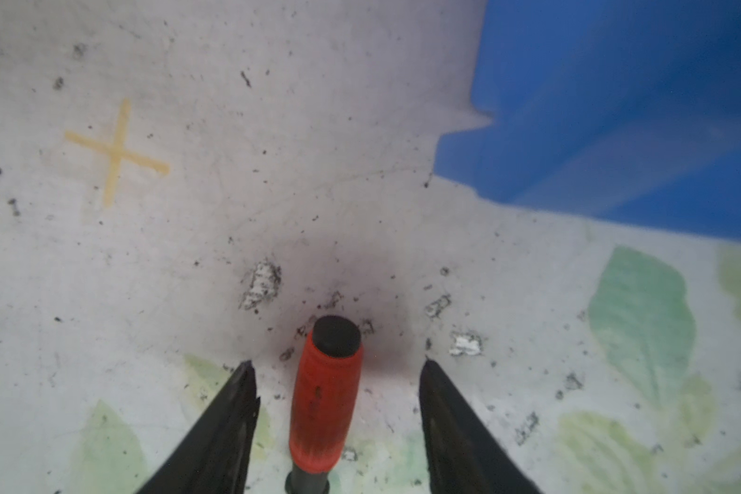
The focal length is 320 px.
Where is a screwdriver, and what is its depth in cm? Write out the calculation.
Position in the image: (324, 399)
Edges: (292, 401), (352, 411)
Span in pixels = sqrt((352 - 292)^2 + (411 - 401)^2) = 61 px
True span: about 1.8 cm
Distance from the camera = focal length * true span / span in pixels = 320 * 1.8 / 61 = 9.4 cm
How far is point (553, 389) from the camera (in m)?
0.104
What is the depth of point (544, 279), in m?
0.099
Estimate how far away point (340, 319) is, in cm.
9.7
